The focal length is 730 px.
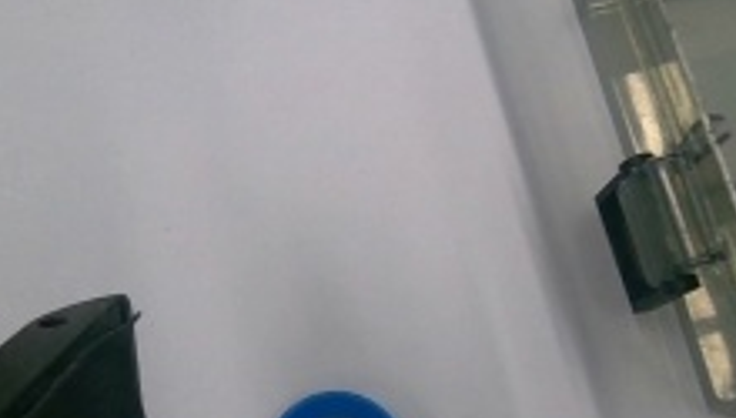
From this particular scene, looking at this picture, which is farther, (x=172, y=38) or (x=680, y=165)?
(x=172, y=38)

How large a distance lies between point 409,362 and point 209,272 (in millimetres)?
48

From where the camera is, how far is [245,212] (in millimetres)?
163

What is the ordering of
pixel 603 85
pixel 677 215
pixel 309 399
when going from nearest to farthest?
pixel 677 215, pixel 309 399, pixel 603 85

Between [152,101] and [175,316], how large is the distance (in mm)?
51

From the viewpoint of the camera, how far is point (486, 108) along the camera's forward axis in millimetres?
168

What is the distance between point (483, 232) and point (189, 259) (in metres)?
0.065

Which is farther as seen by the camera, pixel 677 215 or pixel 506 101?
pixel 506 101

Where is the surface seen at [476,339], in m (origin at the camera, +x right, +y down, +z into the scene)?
(0.023, 0.028, 0.153)

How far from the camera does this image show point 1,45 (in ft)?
0.587

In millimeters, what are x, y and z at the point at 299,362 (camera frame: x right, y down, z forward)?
(-15, 33, 153)

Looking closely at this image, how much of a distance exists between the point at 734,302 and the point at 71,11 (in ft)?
0.520

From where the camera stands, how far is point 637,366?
150mm

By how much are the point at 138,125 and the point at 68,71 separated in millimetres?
22

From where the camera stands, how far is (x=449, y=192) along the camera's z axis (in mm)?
163

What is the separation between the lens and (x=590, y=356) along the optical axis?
0.151 m

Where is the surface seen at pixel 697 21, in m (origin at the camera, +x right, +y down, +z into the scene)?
(0.076, -0.043, 0.171)

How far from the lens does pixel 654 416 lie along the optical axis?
14.6 cm

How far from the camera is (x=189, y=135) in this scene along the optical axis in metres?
0.170

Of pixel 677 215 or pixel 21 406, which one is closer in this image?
pixel 21 406

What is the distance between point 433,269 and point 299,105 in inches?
1.93

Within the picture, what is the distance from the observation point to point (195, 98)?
17.2 cm

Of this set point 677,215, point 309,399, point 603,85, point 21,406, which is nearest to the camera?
point 21,406
